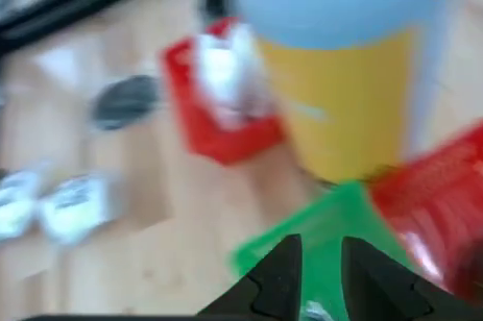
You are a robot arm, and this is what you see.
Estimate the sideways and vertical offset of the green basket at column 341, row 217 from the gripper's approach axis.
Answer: 3.2 cm to the right, 6.3 cm down
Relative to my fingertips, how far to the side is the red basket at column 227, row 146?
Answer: 6.8 cm to the left
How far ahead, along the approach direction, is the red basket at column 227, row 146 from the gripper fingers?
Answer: 21.2 cm
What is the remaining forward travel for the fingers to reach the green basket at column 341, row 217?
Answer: 15.6 cm
